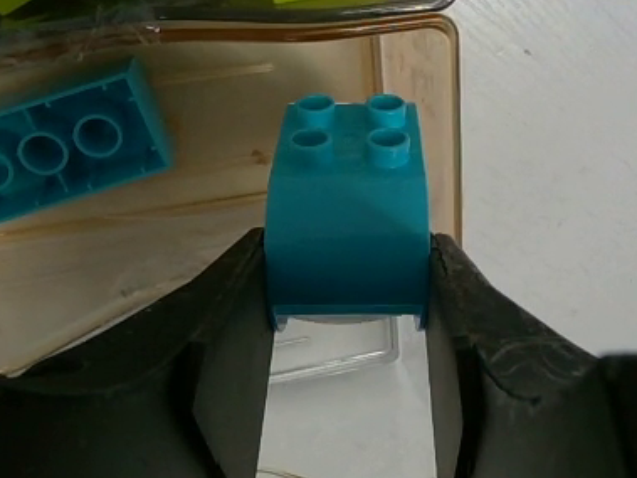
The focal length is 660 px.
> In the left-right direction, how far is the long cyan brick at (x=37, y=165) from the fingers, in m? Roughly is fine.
Left 0.09 m
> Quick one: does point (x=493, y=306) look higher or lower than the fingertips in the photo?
Lower
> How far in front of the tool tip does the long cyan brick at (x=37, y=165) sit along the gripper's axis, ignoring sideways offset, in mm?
38 mm
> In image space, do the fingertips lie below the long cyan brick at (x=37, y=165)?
Yes
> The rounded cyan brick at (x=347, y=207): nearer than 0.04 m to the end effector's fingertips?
Yes
